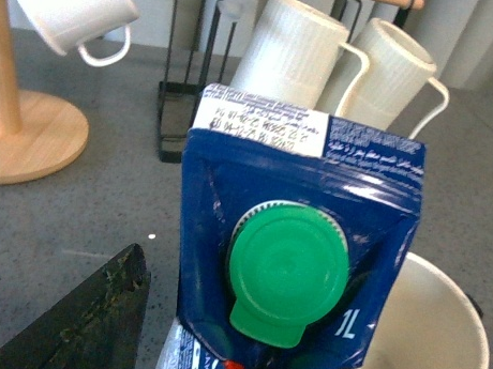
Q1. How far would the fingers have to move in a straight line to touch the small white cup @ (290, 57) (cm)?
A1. Around 27.2 cm, I'd say.

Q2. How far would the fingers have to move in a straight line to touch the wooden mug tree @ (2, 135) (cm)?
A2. Around 35.1 cm, I'd say.

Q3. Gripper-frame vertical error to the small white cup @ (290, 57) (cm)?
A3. You'd move 3.3 cm down.

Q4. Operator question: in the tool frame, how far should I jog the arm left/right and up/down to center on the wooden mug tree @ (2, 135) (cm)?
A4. Shift 24.0 cm left and 8.9 cm down.

